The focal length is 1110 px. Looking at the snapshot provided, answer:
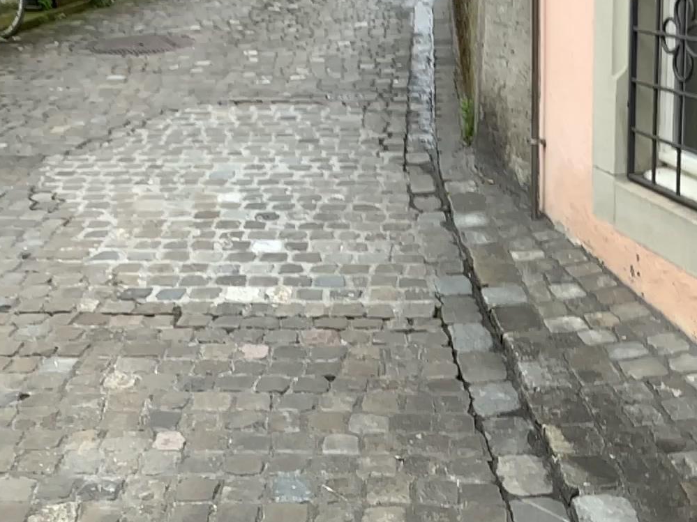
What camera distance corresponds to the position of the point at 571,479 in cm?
240

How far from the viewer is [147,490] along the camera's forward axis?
2458 mm

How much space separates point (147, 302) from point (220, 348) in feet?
1.31

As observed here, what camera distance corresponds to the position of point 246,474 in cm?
250

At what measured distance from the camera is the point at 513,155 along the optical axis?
162 inches

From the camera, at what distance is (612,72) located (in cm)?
323

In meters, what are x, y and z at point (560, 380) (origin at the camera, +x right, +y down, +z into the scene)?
(0.52, 0.29, 2.76)

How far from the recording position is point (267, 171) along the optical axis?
4422mm

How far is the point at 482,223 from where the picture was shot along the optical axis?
373 cm

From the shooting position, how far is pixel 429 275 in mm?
3421

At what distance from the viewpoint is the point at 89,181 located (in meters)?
4.39

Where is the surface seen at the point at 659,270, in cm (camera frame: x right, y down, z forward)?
(85, 2, 305)

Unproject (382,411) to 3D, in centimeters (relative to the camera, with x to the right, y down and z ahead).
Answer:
(8, 36, 273)
